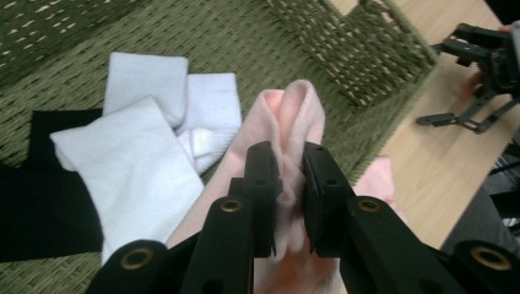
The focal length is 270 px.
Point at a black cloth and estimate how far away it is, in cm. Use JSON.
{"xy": [49, 219], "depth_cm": 20.3}
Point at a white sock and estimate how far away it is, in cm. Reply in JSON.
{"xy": [123, 151], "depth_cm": 21.3}
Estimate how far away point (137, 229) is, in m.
0.21
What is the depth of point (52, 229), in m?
0.20
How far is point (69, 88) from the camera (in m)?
0.24
